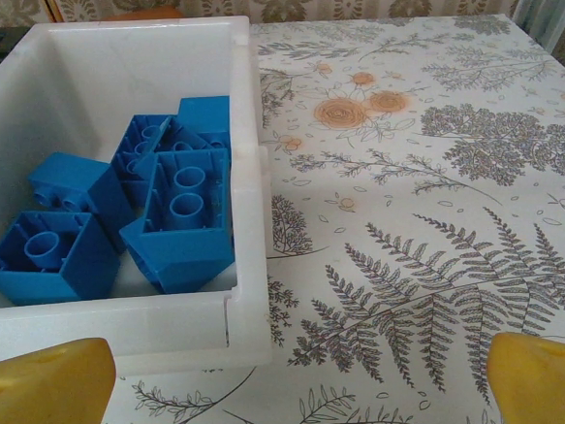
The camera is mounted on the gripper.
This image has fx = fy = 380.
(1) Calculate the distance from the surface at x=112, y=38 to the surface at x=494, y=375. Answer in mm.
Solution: About 237 mm.
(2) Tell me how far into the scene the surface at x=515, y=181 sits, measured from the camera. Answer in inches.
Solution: Roughly 9.2 in.
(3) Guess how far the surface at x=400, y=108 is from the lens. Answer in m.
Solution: I'd say 0.290 m.
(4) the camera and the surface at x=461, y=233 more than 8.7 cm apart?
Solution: Yes.
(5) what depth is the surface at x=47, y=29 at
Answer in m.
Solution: Looks like 0.210 m.
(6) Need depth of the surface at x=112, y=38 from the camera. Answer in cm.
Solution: Roughly 21.4 cm.
